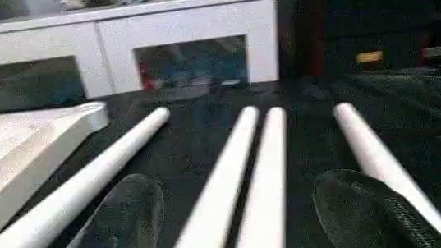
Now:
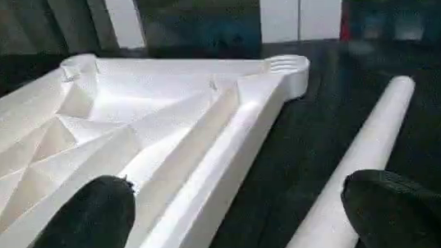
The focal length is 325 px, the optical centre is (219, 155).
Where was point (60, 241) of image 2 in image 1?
on the gripper
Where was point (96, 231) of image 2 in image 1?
on the gripper
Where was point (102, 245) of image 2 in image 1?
on the gripper
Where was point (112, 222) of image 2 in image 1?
on the gripper
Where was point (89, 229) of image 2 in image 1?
on the gripper
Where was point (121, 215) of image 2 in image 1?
on the gripper
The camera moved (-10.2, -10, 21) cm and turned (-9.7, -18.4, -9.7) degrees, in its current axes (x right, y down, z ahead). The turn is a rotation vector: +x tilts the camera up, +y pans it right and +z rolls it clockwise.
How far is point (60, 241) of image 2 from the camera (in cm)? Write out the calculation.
Same point in image 1: it moves with the camera, so can't triangulate
Depth by eye ≈ 6.5 cm
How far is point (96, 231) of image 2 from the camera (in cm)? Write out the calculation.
Same point in image 1: it moves with the camera, so can't triangulate
Depth by eye ≈ 7.2 cm
